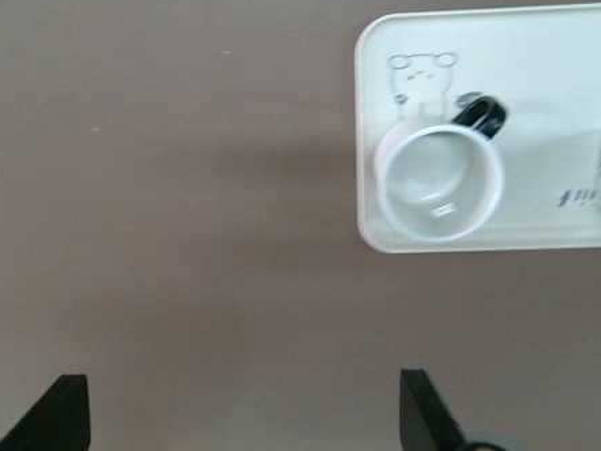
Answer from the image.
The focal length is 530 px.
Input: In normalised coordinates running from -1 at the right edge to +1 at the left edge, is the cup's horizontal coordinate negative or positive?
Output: negative
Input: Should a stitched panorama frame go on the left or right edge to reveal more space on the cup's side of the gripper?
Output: right
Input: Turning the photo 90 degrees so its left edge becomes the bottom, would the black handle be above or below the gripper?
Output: above
